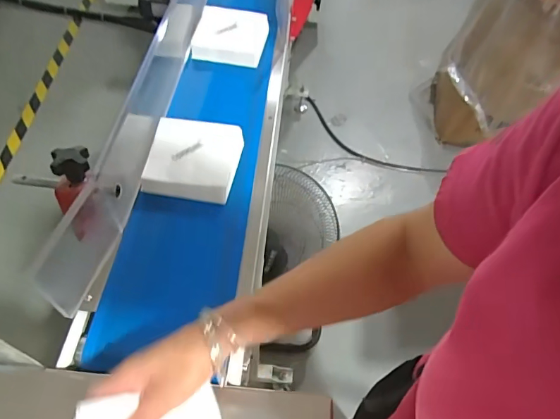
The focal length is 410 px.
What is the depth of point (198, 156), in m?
0.569
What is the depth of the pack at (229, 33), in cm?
74.4
